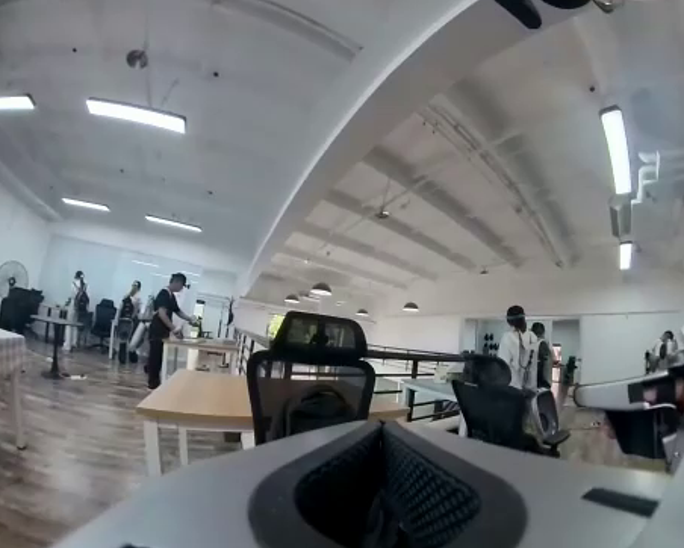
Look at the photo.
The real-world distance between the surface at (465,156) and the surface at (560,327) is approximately 18.7 feet.
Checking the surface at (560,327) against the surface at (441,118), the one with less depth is the surface at (441,118).
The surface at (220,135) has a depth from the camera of 10.4 feet.
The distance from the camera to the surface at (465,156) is 7.9 feet.
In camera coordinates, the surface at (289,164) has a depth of 12.1 feet.
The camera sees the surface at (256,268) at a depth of 14.5 feet.
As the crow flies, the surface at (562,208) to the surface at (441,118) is 8.9 feet.
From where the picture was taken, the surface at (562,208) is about 9.0 feet away.
